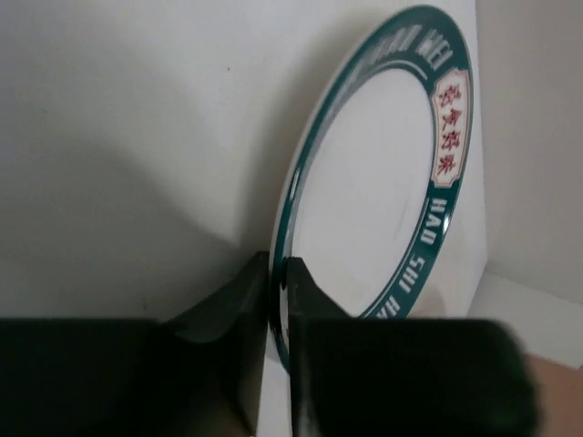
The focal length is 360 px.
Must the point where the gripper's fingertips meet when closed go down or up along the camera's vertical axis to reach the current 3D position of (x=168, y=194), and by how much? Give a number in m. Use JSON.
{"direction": "up", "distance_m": 0.025}

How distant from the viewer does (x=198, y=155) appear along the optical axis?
0.362ft

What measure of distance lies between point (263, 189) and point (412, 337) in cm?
11.0

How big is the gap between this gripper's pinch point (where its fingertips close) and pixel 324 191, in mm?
44

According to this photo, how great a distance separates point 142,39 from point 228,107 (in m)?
0.03

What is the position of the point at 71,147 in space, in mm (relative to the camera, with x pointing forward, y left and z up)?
(82, 51, 17)

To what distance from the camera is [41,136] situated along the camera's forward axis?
3.03 inches

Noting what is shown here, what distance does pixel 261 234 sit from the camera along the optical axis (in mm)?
144

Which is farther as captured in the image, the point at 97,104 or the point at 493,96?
the point at 493,96

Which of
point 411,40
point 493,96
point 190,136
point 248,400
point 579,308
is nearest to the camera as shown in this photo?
point 248,400

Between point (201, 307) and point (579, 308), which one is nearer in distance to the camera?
point (201, 307)

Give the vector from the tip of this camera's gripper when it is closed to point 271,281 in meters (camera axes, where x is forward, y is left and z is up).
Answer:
(-0.021, 0.001, -0.005)

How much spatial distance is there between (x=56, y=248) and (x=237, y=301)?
0.04 meters

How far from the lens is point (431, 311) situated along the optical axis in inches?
17.31

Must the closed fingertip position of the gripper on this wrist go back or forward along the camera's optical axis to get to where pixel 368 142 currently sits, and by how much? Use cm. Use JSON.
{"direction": "forward", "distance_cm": 4.2}

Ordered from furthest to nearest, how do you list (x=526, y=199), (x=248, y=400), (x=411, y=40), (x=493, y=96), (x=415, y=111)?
(x=526, y=199) → (x=493, y=96) → (x=415, y=111) → (x=411, y=40) → (x=248, y=400)

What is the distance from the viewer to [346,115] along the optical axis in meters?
0.17

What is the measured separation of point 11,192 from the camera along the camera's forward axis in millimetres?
76

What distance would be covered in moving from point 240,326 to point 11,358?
0.05 m

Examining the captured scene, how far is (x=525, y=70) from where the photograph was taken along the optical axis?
0.30 m

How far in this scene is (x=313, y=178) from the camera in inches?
6.35

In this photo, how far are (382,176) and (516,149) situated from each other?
265 millimetres

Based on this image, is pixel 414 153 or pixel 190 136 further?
pixel 414 153

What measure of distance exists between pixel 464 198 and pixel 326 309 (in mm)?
385

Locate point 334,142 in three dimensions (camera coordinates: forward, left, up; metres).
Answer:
(0.167, -0.020, 0.037)

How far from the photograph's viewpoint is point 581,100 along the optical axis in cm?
29.8

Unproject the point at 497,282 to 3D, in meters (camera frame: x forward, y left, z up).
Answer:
(0.782, -0.455, -0.134)
